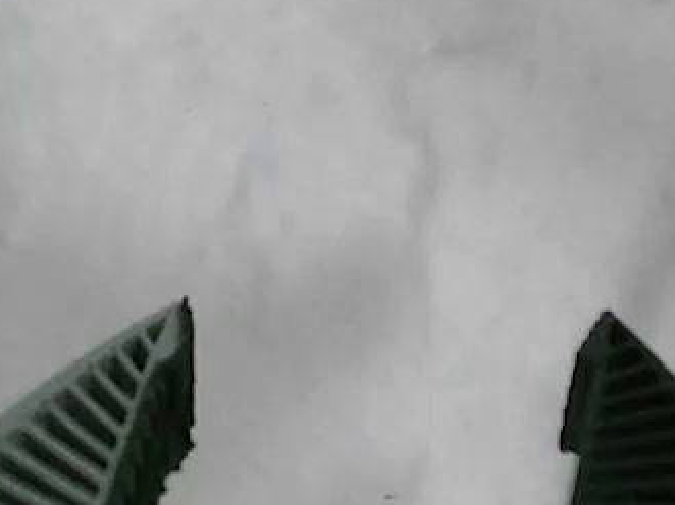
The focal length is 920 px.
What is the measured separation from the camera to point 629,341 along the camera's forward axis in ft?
0.385

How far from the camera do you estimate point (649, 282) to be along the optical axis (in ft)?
0.534

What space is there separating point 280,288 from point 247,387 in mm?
19

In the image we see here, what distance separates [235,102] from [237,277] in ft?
0.113

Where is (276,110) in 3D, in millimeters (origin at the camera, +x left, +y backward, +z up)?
(12, -176, 27)

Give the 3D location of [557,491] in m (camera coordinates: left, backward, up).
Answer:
(-0.035, -0.159, -0.039)

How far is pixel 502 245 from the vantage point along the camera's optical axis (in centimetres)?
16.7

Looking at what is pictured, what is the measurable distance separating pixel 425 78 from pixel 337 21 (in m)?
0.021

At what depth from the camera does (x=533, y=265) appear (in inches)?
6.51

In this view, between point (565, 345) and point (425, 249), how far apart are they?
0.028 metres

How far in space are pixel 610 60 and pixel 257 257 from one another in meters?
0.073

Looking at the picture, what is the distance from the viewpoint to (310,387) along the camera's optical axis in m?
0.166

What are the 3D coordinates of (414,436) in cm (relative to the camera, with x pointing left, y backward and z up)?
(-1.3, -16.3, -3.1)

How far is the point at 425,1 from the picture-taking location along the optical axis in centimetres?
17.6

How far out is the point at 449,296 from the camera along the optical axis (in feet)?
0.545

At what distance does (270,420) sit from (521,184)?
0.061m

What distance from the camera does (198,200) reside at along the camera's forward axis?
0.572 ft

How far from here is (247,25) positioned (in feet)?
0.589
